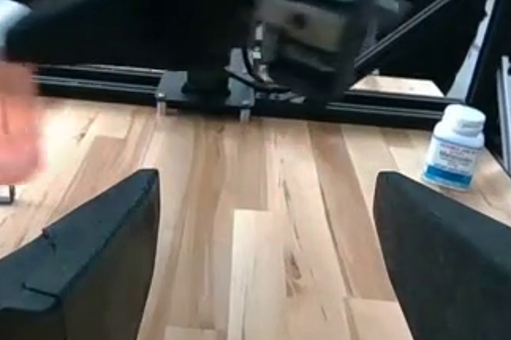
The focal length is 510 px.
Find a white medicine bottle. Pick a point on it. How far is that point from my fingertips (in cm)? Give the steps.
Where the fingertips would meet: pixel (278, 196), depth ≈ 11.0 cm
White medicine bottle: pixel (458, 135), depth ≈ 55.8 cm
Forward = object depth − fingertip depth = 55.8 − 11.0 = 44.8 cm
Right of the fingertips ≈ 23.8 cm
Down from the fingertips ≈ 1.2 cm
Distance = √(forward² + right² + down²) = √(44.8² + 23.8² + 1.2²) = 50.7 cm
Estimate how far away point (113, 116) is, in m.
0.67
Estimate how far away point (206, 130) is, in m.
0.66
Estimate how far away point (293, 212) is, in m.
0.51
